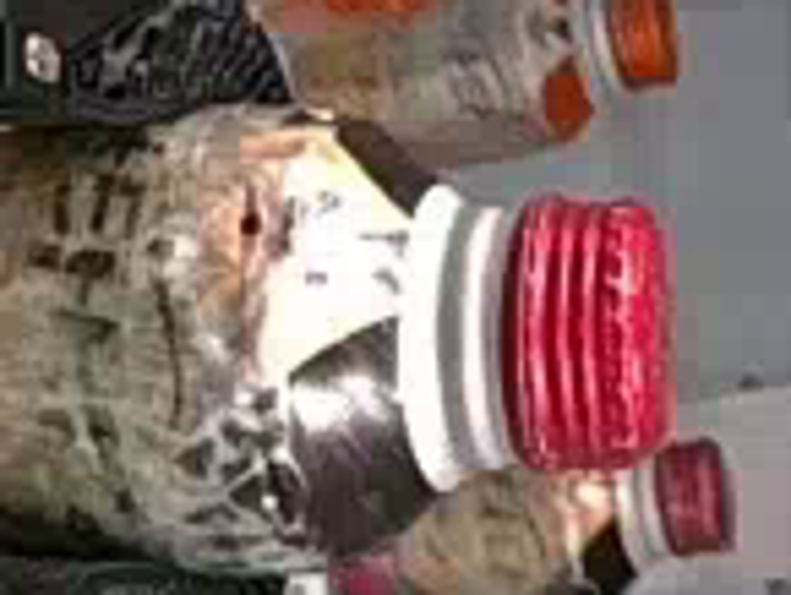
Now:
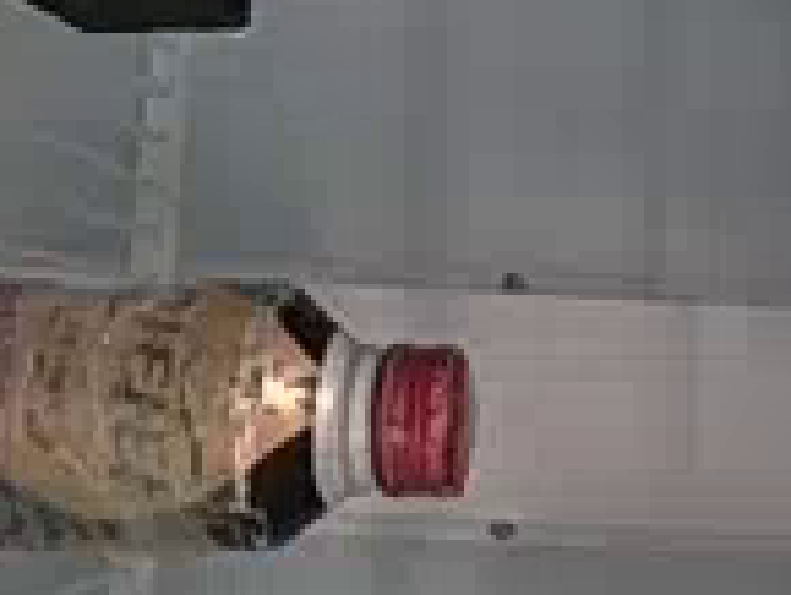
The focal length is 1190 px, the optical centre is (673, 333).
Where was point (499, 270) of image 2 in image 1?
[737, 374]
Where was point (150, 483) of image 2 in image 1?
[514, 574]
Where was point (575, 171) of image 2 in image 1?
[781, 283]
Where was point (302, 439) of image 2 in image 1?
[612, 525]
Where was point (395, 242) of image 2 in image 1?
hidden
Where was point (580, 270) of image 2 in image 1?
out of view
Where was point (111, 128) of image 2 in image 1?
hidden
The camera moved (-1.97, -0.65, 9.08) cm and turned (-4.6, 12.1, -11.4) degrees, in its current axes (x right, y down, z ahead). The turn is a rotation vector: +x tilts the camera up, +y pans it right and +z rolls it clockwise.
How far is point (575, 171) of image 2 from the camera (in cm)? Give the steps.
Same point in image 1: (781, 283)
Lens distortion: small
Corrected for the turn = (781, 283) rotated by (4.6, -12.1, 11.4) degrees = (548, 184)
Disparity in x = 548 − 575 = -27 px
Pixels from centre = 548 − 673 = -125 px
Depth = (focal length × move right − pixels from centre × move ahead) / disparity = (1190 × (-1.97) − (-125) × 9.08) / (-27) = (-2344.3 − (-1135)) / (-27) = -1209.3 / (-27) = 44.8 cm
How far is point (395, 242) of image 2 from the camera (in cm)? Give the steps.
Same point in image 1: hidden, so can't triangulate
Depth ≈ 45.0 cm
